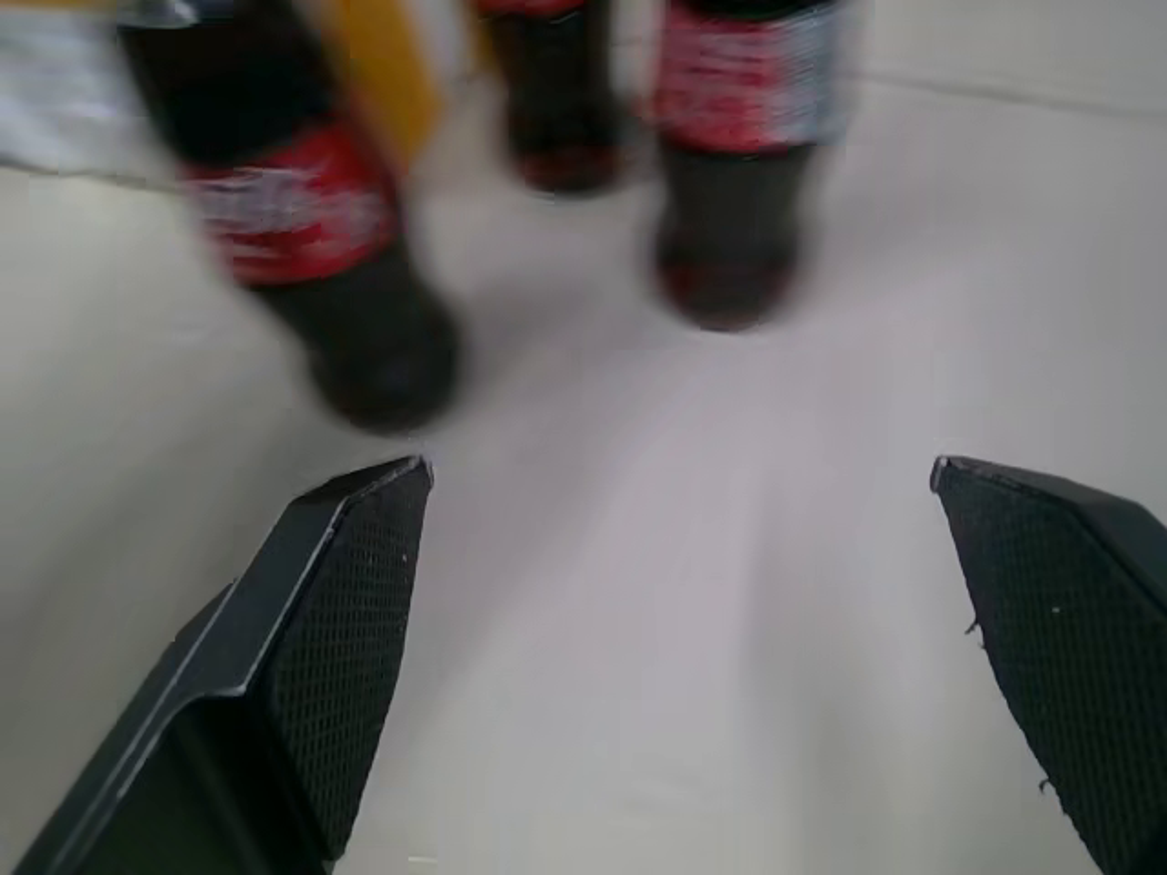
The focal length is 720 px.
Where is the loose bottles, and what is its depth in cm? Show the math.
Position in the image: (320, 239)
Edge pixels: (212, 241), (384, 157)
Size in the image = √((384 − 212)² + (241 − 157)²) = 191 px
Actual size ≈ 4.7 cm
Distance from the camera = focal length × actual size ÷ size in the image = 720 × 4.7 ÷ 191 = 17.7 cm
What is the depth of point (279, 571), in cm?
6.6
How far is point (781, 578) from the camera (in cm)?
21.2
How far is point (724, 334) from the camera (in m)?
0.26
